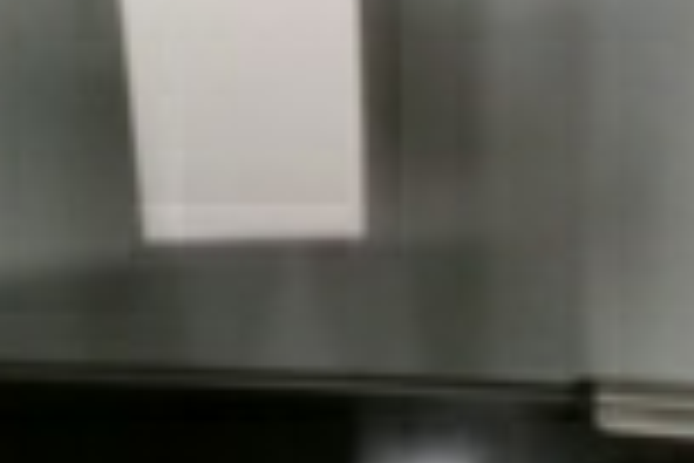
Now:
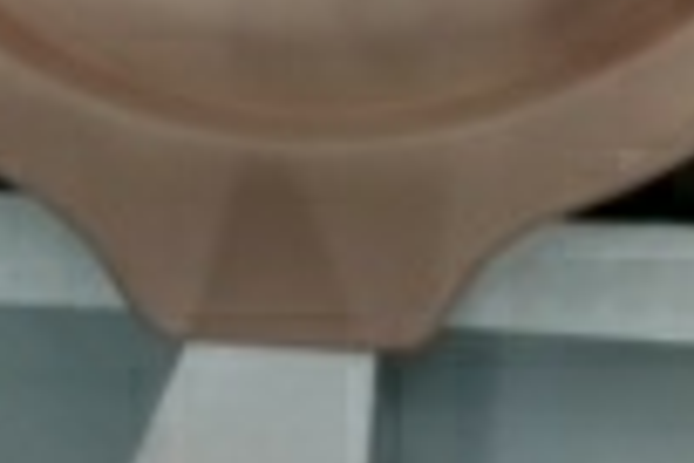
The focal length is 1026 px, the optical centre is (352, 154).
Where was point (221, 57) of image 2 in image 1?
out of view
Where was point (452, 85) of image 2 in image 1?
out of view
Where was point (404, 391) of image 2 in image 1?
out of view
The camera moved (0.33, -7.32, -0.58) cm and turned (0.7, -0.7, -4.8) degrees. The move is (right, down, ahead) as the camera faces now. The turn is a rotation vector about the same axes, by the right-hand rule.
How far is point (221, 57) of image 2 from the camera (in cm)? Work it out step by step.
Same point in image 1: out of view, so can't triangulate
Depth ≈ 10.2 cm
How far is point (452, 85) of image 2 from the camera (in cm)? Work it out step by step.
Same point in image 1: out of view, so can't triangulate
Depth ≈ 10.1 cm
